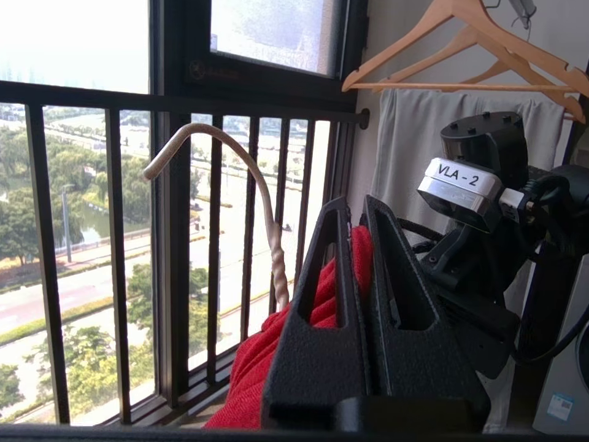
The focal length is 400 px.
depth to the spot at pixel (208,375):
114.1 centimetres.
the spot at pixel (521,403) or the spot at pixel (542,127) farther away:
The spot at pixel (521,403).
the spot at pixel (295,204) ↔ the spot at pixel (208,375) distance:
58.7 centimetres.
the spot at pixel (295,204) camera depth:
134.2 centimetres.
the spot at pixel (585,21) distance to camera:
110.7 centimetres.
the spot at pixel (160,205) depth from viewpoint:
96.5 centimetres.
